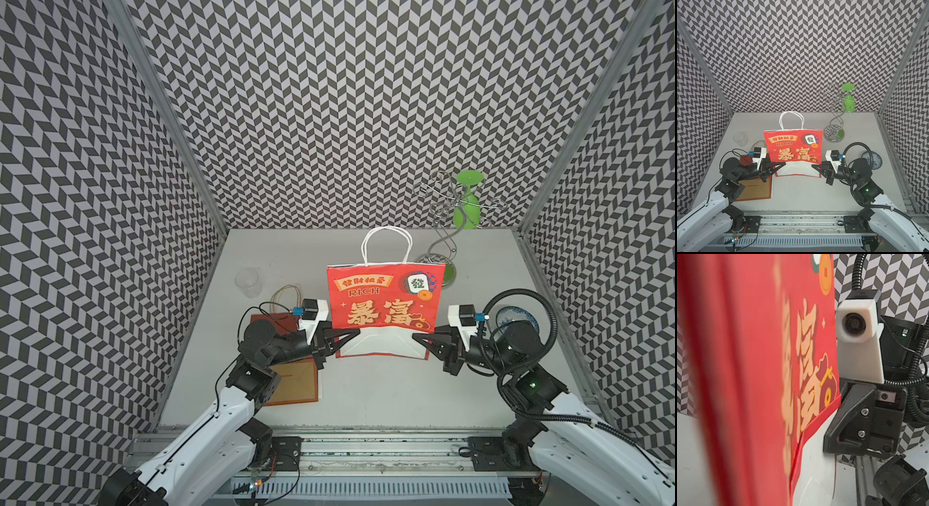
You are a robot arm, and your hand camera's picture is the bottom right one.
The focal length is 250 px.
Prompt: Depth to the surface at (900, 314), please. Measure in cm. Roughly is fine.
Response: 70

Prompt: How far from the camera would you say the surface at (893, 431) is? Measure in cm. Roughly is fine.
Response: 26

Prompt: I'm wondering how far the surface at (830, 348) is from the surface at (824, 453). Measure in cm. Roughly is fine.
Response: 8

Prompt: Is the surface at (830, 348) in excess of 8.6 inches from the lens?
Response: nope

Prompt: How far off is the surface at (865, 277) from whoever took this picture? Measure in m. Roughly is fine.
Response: 0.69

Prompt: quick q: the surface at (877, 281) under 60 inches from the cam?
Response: yep

